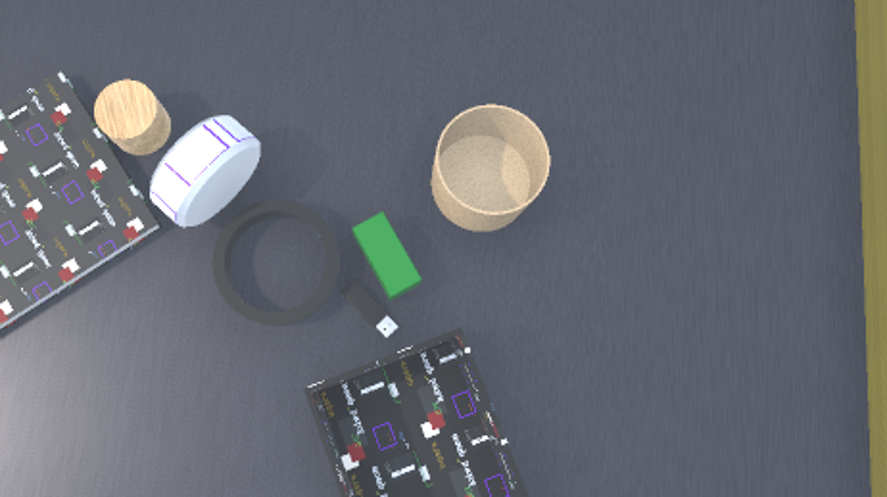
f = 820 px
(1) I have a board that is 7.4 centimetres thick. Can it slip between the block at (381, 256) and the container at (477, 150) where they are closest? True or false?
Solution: false
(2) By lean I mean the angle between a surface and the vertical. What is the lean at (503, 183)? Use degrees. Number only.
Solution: 90
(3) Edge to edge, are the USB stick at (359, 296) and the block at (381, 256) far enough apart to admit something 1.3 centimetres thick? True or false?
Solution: false
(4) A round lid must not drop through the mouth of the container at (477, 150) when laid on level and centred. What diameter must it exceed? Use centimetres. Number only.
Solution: 7.8
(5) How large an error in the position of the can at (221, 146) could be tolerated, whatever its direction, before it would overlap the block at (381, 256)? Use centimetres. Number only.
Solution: 9.0
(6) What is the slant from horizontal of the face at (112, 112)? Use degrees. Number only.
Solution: 0
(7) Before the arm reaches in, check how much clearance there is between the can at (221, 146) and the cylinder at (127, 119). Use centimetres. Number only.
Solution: 3.8
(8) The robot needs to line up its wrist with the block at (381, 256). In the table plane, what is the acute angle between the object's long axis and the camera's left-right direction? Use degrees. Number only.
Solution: 60
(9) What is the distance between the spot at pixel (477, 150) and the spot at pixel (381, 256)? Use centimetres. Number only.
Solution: 12.0
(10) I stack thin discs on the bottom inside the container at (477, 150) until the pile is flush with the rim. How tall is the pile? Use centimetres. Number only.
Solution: 6.4
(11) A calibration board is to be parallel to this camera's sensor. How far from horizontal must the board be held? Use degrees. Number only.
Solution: 11
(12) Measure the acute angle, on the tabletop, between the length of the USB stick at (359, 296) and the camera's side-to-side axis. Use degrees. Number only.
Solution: 45
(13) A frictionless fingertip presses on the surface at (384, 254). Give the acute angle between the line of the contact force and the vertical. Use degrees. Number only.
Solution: 0
